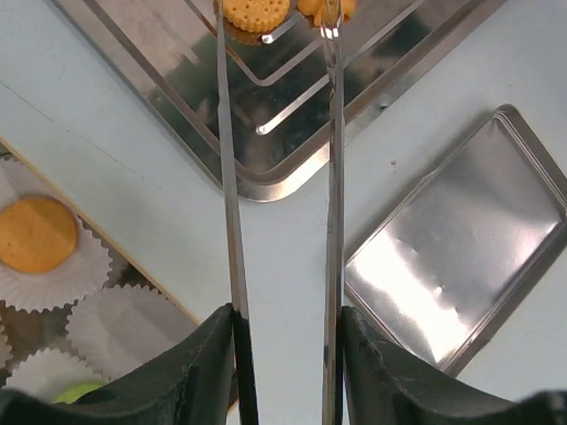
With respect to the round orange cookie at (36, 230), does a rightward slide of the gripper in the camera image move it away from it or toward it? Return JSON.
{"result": "away from it"}
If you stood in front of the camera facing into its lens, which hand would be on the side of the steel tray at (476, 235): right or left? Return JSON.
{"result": "left"}
